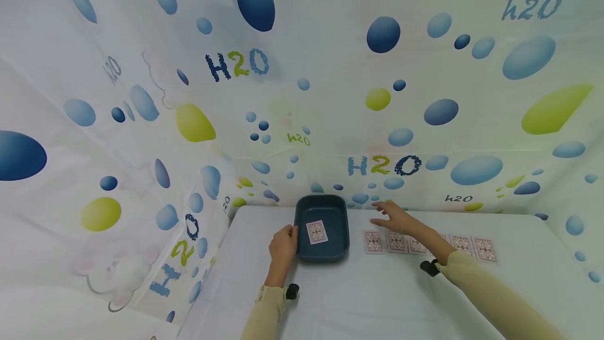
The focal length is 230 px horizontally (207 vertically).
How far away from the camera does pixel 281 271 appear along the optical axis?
537mm

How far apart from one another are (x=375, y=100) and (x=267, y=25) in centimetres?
27.1

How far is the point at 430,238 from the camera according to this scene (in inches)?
18.53

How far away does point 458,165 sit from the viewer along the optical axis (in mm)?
618

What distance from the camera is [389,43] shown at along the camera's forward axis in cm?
41.0

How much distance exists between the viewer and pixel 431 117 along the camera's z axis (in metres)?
0.515

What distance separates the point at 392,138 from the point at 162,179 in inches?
20.82

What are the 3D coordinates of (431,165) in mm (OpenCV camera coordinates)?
(338, -12, 623)

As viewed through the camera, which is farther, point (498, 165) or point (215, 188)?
point (215, 188)

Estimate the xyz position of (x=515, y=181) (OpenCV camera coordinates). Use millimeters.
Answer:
(622, 42, 680)

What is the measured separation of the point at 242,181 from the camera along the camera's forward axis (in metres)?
0.789

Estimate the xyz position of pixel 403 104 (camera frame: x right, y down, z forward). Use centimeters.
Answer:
(20.8, -15.8, 49.6)

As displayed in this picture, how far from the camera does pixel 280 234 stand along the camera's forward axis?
0.624m

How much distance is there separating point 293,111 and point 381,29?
0.270m

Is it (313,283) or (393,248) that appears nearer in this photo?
(313,283)

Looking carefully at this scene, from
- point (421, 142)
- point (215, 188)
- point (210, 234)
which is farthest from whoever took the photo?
point (215, 188)

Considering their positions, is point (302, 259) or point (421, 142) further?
point (302, 259)

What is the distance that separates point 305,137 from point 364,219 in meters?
0.368

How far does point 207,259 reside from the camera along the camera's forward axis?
0.645 metres

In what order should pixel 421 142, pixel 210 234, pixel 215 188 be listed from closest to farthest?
pixel 421 142
pixel 210 234
pixel 215 188

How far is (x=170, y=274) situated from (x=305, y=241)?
36.8 centimetres

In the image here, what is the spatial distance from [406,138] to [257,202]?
582 mm

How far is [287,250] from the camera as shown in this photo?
0.575m
